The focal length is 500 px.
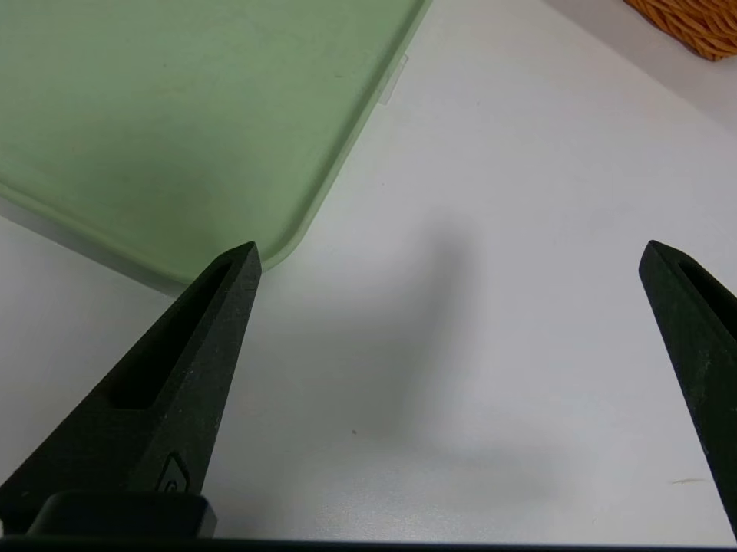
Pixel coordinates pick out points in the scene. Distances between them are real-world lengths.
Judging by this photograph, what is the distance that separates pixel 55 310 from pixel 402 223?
12.2 cm

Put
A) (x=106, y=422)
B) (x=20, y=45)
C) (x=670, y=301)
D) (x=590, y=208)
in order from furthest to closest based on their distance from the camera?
(x=590, y=208) → (x=20, y=45) → (x=670, y=301) → (x=106, y=422)

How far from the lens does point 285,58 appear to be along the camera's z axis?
0.673 feet

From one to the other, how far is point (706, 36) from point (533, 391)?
24.0 cm

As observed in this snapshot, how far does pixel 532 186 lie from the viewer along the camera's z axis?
226 millimetres

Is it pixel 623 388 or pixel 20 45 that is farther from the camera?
pixel 623 388

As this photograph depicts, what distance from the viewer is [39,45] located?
17.9 cm

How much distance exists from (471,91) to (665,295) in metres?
0.157

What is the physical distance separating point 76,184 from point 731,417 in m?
0.189

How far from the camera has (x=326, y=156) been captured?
0.198 metres

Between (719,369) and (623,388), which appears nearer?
(719,369)

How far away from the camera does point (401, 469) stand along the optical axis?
0.175m

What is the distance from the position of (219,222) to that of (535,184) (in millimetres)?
140

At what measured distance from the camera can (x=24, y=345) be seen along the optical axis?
0.509ft

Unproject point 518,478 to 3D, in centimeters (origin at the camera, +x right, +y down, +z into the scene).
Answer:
(5.7, 7.7, 18.6)

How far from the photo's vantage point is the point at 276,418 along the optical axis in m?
0.169

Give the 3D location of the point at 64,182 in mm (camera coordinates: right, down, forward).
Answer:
(-98, -30, 169)

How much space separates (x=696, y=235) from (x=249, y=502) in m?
0.246

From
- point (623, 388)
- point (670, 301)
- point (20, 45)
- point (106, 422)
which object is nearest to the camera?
point (106, 422)

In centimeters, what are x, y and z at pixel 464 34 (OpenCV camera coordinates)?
(4.7, -11.8, 24.0)

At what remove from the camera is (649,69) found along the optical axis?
0.274 meters

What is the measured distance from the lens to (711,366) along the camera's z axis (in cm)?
8.5

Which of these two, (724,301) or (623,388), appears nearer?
(724,301)
